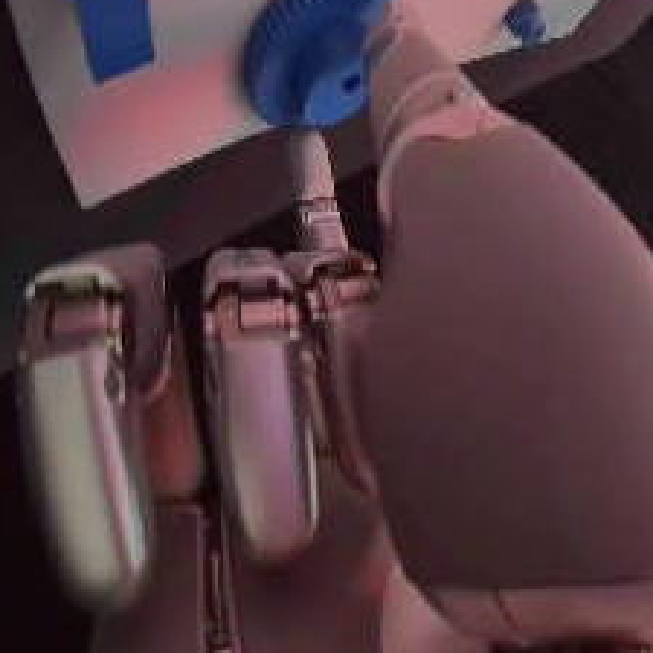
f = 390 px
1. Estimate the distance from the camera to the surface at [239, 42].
4.3in
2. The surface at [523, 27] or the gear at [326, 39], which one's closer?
The gear at [326, 39]
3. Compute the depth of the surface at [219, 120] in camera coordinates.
5.4in
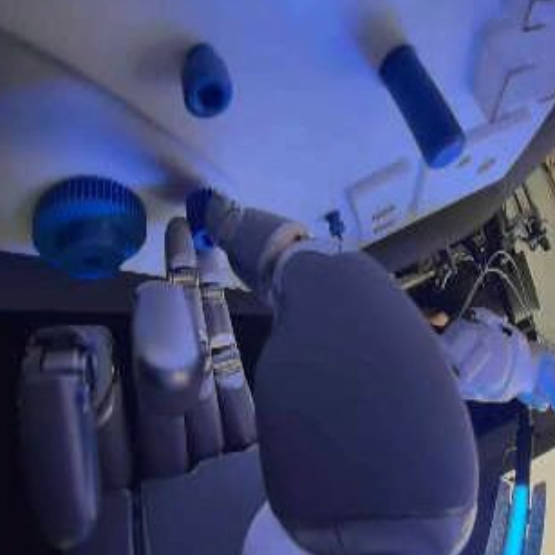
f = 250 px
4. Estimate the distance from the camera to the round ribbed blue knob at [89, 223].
3.6in
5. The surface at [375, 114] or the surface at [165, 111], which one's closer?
The surface at [165, 111]
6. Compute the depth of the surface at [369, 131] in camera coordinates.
5.0in
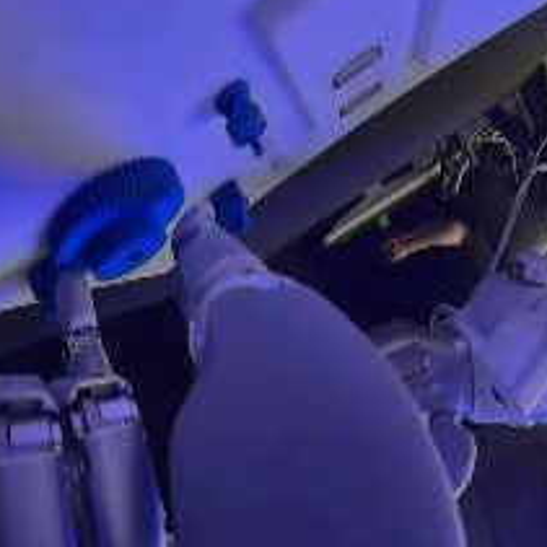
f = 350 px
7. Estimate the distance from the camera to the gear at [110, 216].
4.9in
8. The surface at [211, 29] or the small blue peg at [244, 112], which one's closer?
The surface at [211, 29]
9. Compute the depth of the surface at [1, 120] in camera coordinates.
2.6in
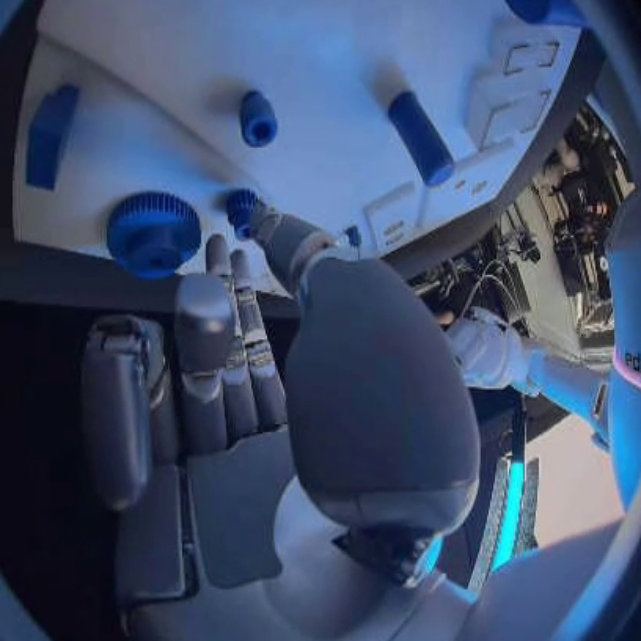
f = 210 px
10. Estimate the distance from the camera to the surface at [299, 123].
3.4in
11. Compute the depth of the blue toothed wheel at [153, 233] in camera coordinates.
3.6in
